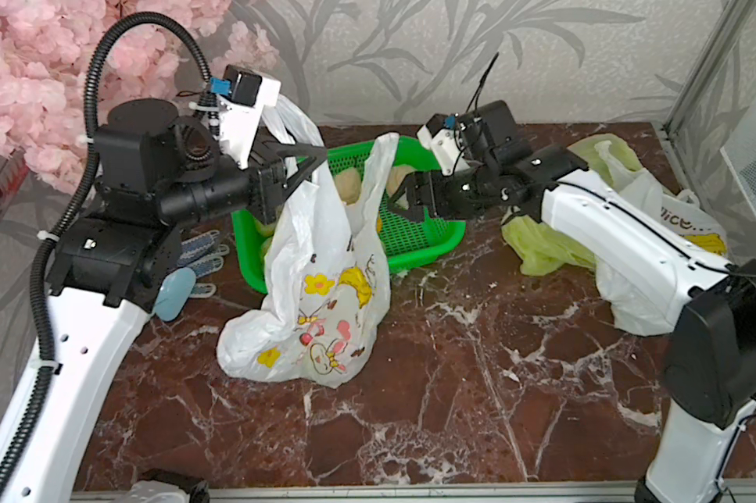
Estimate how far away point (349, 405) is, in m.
0.863
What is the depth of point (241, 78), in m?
0.524
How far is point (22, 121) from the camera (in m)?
0.614
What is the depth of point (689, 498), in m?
0.612
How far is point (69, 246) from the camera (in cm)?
46.0
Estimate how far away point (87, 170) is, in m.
0.481
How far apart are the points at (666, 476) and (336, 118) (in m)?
0.879
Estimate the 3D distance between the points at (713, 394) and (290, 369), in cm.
51.3
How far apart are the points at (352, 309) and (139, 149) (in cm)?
41.0
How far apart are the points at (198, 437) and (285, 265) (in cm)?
36.3
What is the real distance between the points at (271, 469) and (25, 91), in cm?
58.3
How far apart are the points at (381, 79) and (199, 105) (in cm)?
69.6
